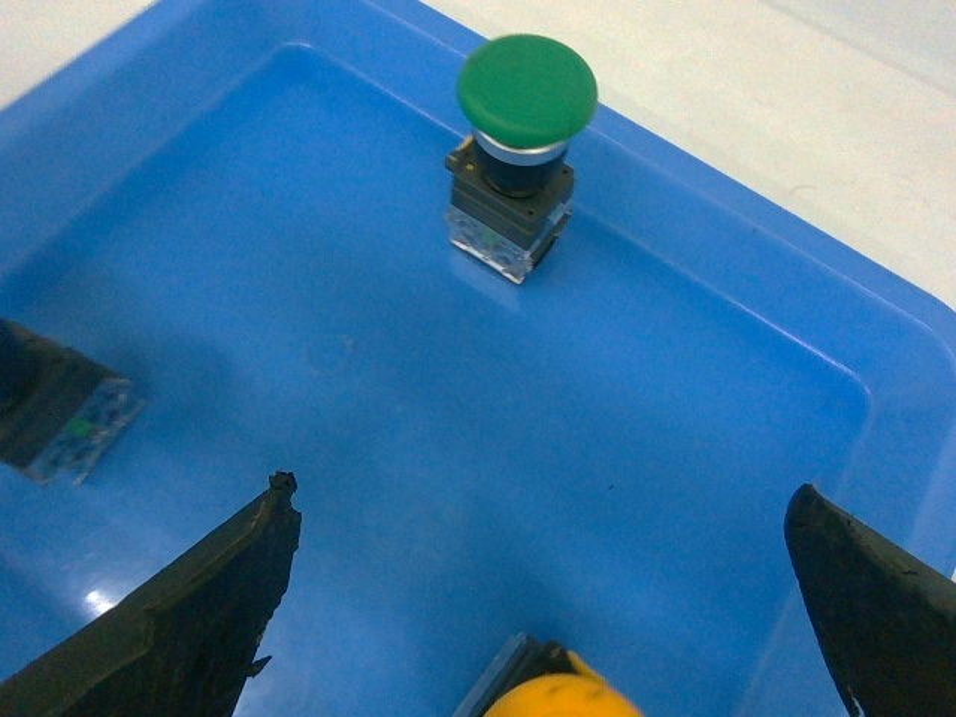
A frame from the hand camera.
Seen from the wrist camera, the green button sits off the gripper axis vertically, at 5.8 cm up.
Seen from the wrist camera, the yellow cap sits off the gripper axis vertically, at 5.4 cm down.
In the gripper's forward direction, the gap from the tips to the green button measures 10.4 cm.
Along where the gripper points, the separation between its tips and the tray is 8.6 cm.
